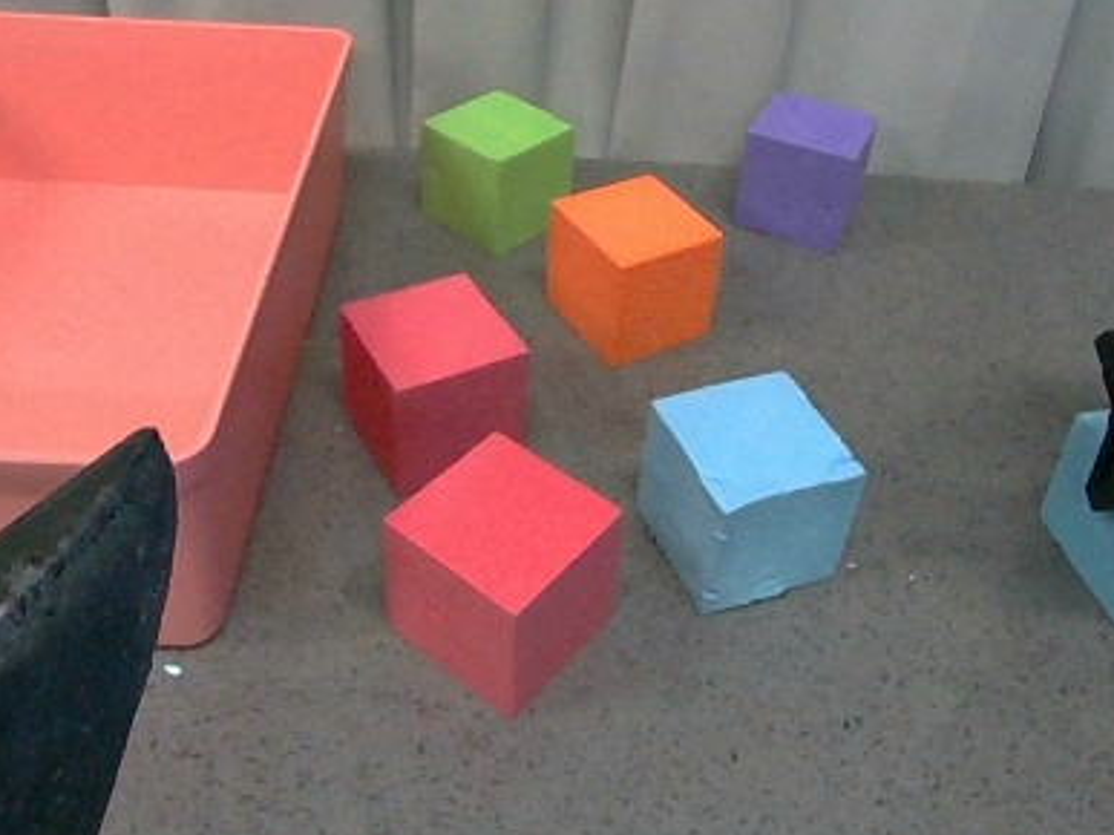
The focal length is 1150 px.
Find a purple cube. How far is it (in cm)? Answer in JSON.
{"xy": [807, 145], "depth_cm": 62.6}
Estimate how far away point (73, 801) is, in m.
0.083
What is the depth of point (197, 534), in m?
0.370
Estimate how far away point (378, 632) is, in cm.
42.0
